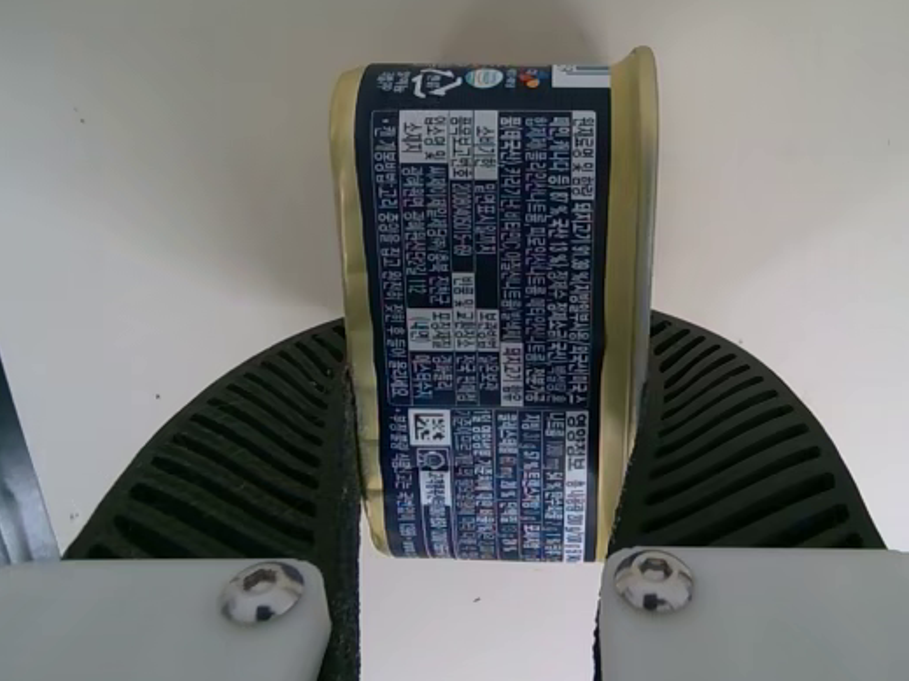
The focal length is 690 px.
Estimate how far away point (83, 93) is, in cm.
15.5
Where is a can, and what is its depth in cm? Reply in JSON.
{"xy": [491, 282], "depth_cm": 10.4}
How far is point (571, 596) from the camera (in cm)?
20.9
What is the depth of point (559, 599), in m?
0.210
